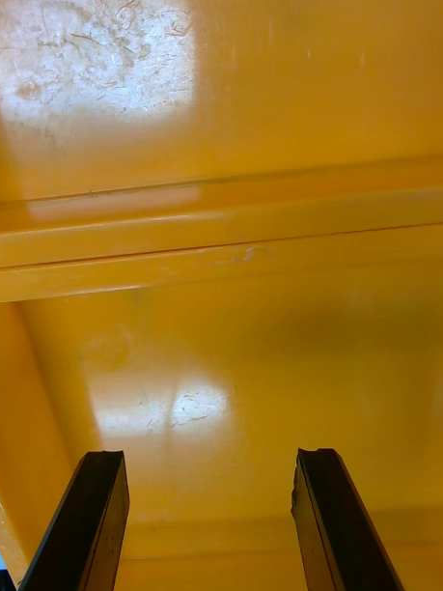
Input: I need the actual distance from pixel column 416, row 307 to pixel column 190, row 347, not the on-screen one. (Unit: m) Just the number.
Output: 0.145
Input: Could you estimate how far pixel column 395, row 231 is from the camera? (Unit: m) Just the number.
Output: 0.154
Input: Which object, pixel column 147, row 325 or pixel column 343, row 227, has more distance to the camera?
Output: pixel column 147, row 325
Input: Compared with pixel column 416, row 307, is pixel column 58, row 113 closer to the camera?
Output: Yes.
